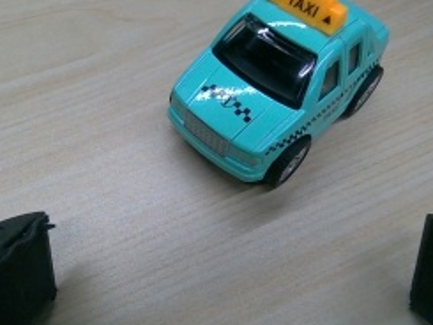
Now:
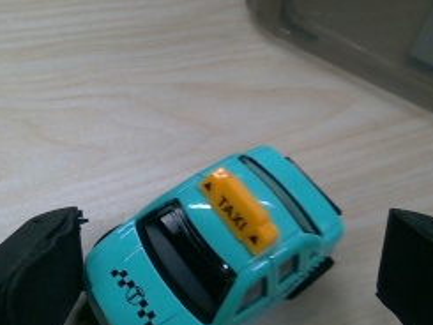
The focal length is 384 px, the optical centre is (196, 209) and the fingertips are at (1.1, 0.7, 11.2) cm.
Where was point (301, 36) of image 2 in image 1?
out of view
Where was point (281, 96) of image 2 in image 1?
out of view
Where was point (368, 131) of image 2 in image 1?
out of view
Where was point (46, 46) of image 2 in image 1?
out of view
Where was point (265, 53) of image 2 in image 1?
out of view
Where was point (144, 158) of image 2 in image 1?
[210, 19]
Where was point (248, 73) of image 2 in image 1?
out of view
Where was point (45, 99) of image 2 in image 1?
out of view
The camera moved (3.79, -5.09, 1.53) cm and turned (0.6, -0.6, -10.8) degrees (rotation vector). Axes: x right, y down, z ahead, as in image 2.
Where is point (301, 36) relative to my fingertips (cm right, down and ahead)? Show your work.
In image 1: out of view, so can't triangulate
Estimated depth ≈ 16.2 cm
Right of the camera = (x - centre x) · depth / focal length = (301 - 196) · 16.2 / 384 = 4.4 cm
Down from the camera = (y - centre y) · depth / focal length = (36 - 209) · 16.2 / 384 = -7.3 cm
From the fingertips = (right, down, depth) - fingertips = (4.4, -7.3, 16.2) - (1.1, 0.7, 11.2) = (3.3, -8.0, 5.0) cm
Between the fingers? no
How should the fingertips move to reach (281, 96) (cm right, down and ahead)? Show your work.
In image 1: out of view, so can't triangulate
Estimated depth ≈ 14.8 cm
Right of the camera = (x - centre x) · depth / focal length = (281 - 196) · 14.8 / 384 = 3.3 cm
Down from the camera = (y - centre y) · depth / focal length = (96 - 209) · 14.8 / 384 = -4.4 cm
From the fingertips = (right, down, depth) - fingertips = (3.3, -4.4, 14.8) - (1.1, 0.7, 11.2) = (2.2, -5.1, 3.6) cm
Between the fingers? no
